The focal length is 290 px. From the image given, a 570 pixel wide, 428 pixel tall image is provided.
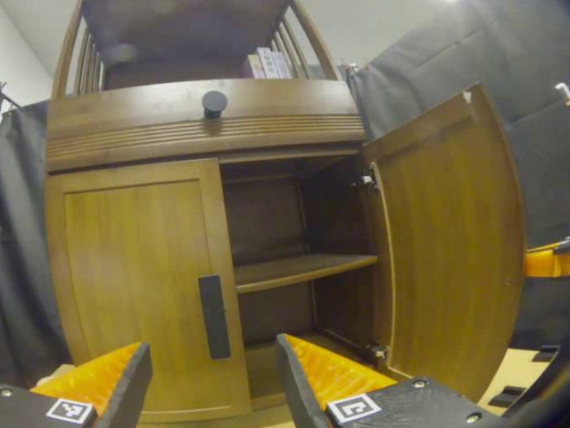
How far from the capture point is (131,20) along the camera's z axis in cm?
64.0

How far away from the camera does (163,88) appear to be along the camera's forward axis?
484 millimetres

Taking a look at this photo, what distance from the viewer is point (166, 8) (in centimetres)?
64.2

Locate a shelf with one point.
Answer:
(302, 269)

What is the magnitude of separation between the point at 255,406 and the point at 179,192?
53.6 cm

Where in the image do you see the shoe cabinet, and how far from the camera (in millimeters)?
(204, 130), 489 millimeters

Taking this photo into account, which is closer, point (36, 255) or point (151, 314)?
point (151, 314)

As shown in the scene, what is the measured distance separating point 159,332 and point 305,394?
43.9 centimetres

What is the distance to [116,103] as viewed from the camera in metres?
0.451

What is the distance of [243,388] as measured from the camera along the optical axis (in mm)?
473

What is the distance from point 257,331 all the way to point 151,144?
0.701 metres

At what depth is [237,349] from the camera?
0.478 meters

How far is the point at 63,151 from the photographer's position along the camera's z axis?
40.2cm

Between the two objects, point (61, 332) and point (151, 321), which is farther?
point (61, 332)

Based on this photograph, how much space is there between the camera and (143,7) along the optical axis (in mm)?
606

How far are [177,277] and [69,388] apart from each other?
40.5 cm

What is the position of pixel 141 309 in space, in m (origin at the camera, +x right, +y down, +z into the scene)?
(-0.236, 0.195, 0.425)

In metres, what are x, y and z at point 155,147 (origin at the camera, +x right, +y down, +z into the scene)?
(-0.226, -0.134, 0.456)
